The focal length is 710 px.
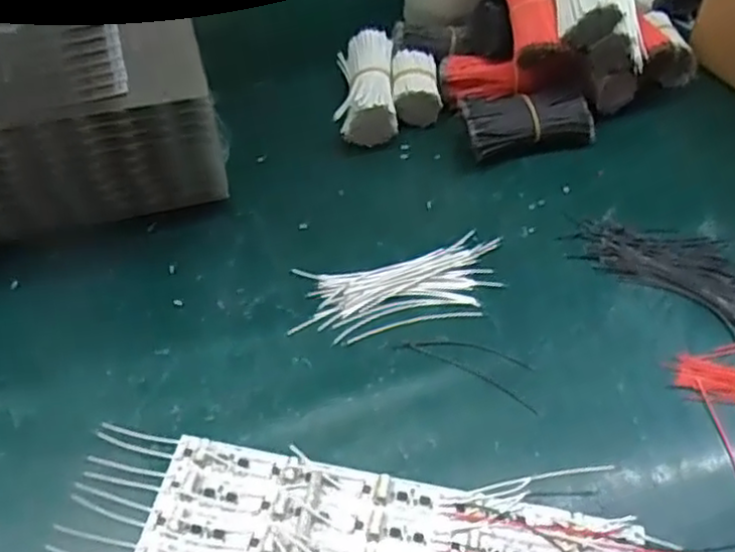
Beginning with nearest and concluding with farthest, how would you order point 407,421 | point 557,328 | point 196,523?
point 196,523, point 407,421, point 557,328

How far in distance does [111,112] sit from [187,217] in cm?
8.5

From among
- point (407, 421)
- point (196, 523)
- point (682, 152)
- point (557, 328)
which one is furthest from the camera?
point (682, 152)

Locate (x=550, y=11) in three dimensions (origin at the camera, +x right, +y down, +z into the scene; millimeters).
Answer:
(123, -178, 481)

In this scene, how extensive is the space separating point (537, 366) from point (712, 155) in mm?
225

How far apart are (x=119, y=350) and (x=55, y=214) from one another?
0.348ft

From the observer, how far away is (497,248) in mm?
445

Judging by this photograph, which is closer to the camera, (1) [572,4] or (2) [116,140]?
(2) [116,140]

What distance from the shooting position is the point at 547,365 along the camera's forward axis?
39.6 cm

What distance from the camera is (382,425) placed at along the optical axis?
37.3 centimetres

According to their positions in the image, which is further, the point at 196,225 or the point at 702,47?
the point at 702,47

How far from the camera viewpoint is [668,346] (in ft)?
1.33

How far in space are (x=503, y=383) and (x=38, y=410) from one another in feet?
0.81

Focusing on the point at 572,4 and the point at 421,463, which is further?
the point at 572,4

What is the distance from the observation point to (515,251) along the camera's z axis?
1.464ft

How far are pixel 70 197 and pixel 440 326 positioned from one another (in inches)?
9.33

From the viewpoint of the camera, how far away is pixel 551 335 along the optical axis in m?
0.41

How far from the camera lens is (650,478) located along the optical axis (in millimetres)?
353

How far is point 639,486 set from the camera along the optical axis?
1.150ft

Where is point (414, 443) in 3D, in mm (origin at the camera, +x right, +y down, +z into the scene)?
(24, 86, 368)

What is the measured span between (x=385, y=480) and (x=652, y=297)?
198 mm

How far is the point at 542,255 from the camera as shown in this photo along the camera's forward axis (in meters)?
0.45

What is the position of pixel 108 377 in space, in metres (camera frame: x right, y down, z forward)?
(-0.141, 0.055, 0.387)
